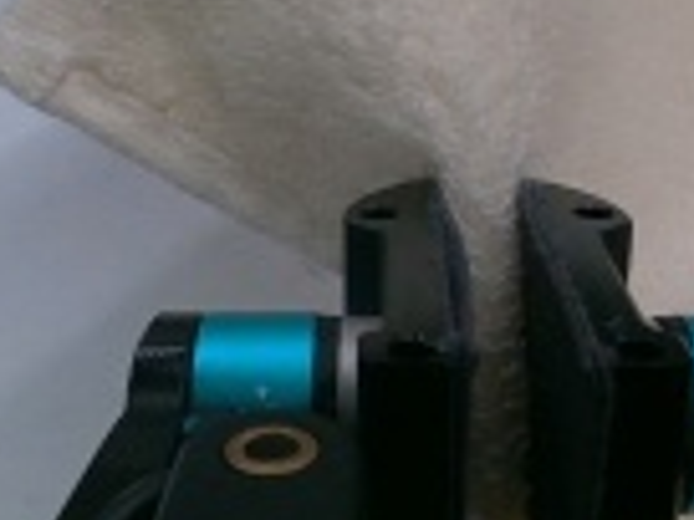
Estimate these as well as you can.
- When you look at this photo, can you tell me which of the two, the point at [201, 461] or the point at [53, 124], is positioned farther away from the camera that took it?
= point at [53, 124]
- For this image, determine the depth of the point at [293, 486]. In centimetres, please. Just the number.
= 6.9
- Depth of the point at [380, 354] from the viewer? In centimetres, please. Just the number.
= 8.1
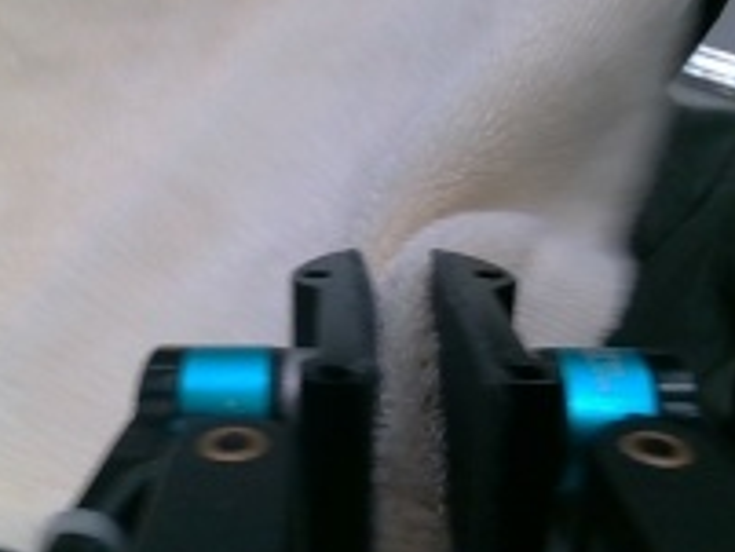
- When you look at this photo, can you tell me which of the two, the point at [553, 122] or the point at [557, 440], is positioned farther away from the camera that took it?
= point at [553, 122]
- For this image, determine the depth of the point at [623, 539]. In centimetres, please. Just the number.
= 6.6
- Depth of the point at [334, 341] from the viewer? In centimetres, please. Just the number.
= 8.5
